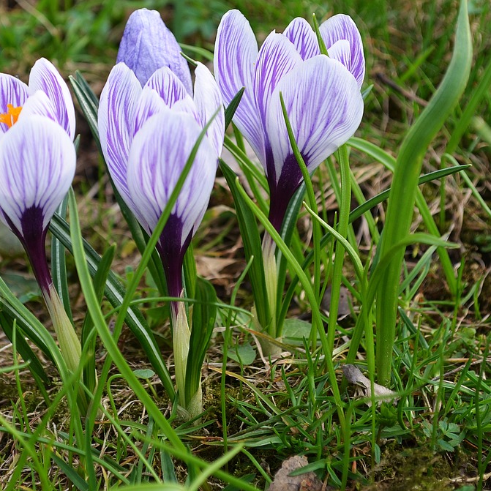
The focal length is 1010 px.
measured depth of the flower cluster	27.2 cm.
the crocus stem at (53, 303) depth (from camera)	30.7 cm.
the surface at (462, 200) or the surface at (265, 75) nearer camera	The surface at (265, 75).
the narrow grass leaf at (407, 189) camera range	27.8 cm.
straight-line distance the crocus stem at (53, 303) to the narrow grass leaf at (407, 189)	10.9 cm.
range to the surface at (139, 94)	28.3 cm.
